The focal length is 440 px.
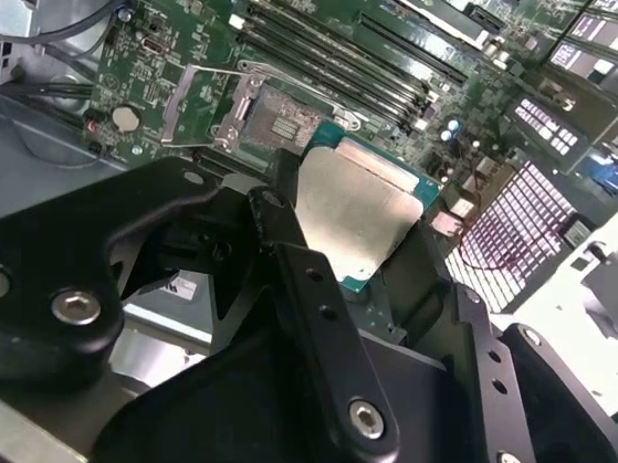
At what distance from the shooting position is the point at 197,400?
0.06 meters

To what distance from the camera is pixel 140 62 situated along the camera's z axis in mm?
324

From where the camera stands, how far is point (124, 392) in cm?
6.6

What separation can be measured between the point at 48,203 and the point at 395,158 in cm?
9.9

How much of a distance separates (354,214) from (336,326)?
0.240 ft

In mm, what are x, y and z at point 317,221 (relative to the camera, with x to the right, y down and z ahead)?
(3, -3, 149)

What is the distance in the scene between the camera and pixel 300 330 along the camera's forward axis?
2.92 inches

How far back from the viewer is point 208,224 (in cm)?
10.4

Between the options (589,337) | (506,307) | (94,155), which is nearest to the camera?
(506,307)

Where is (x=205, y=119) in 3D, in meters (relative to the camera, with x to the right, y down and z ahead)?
(-0.081, -0.088, 0.346)

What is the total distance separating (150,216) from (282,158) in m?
0.06

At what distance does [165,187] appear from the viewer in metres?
0.10

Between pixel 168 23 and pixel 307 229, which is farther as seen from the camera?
pixel 168 23

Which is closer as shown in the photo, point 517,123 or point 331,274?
point 331,274

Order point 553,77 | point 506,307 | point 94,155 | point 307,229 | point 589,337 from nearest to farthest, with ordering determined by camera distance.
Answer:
point 307,229
point 506,307
point 553,77
point 94,155
point 589,337

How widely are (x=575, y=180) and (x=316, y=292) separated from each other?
221 mm

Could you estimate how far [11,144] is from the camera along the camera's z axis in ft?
1.06

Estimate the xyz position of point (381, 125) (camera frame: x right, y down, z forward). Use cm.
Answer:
(5.8, -8.3, 34.2)

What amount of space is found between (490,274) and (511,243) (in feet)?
0.08

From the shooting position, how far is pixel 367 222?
0.15 metres

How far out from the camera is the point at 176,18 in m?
0.31

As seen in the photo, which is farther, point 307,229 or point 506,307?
point 506,307

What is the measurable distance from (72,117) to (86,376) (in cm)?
36.3
